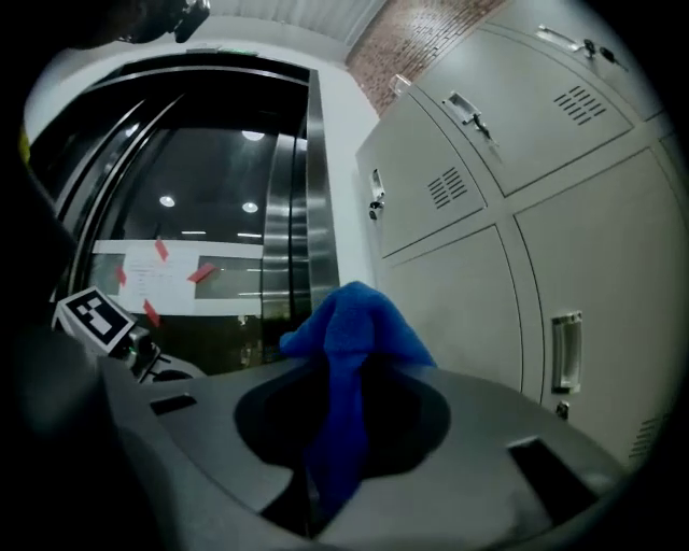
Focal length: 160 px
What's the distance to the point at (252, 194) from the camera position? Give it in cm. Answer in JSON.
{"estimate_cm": 56}

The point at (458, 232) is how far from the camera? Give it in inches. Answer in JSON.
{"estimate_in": 10}

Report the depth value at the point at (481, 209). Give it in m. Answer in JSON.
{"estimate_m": 0.20}

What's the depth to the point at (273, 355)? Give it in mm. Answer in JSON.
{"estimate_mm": 453}

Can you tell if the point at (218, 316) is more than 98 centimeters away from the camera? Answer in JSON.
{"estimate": false}

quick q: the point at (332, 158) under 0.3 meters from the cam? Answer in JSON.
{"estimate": false}

